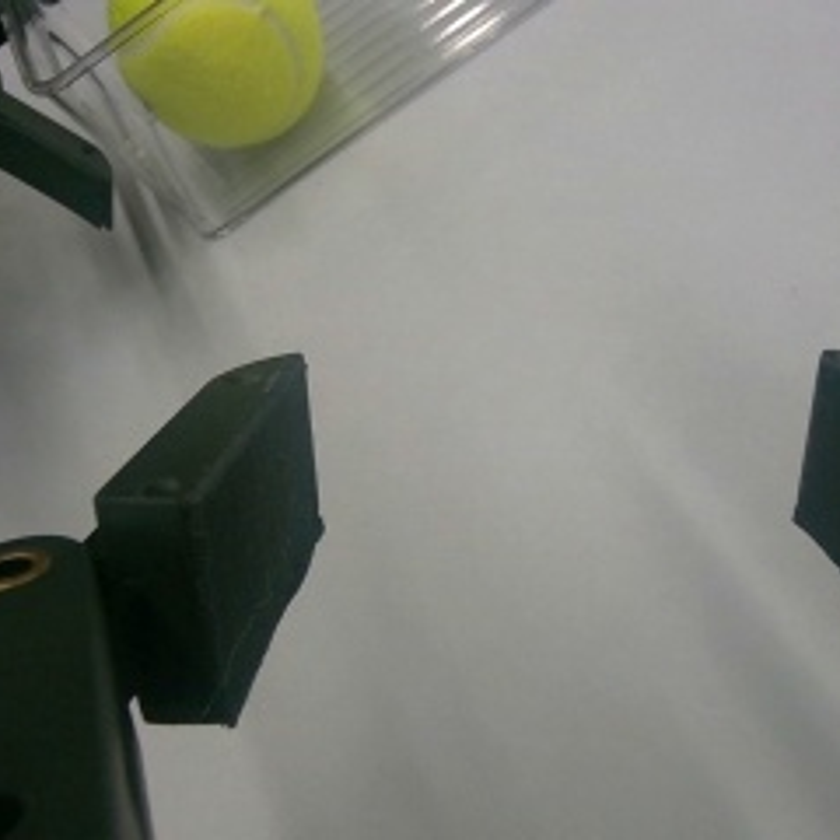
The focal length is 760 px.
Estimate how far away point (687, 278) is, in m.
0.20
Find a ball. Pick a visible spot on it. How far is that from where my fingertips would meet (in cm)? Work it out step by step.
Where the fingertips would meet: pixel (566, 463), depth: about 11.2 cm
Ball: pixel (222, 61), depth: about 23.0 cm
Ahead = object depth - fingertip depth = 23.0 - 11.2 = 11.8 cm
Right of the fingertips: about -9.5 cm
Down from the fingertips: about -11.6 cm
Straight-line distance = sqrt(ahead^2 + right^2 + down^2) = sqrt(11.8^2 + (-9.5)^2 + (-11.6)^2) = 19.1 cm
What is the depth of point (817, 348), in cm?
18.4
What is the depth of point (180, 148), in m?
0.29
